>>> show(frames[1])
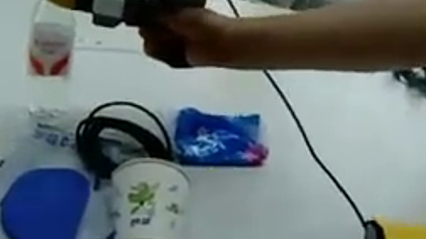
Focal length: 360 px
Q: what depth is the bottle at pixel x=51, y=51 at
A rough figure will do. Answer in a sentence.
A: The bottle at pixel x=51, y=51 appears at a camera distance of 38 cm.
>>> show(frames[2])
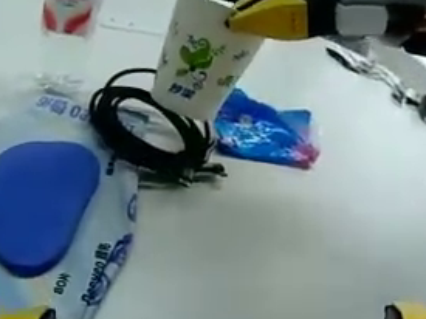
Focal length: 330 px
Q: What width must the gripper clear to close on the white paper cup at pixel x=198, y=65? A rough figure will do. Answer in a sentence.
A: The span of the white paper cup at pixel x=198, y=65 from edge to edge is 6 cm.
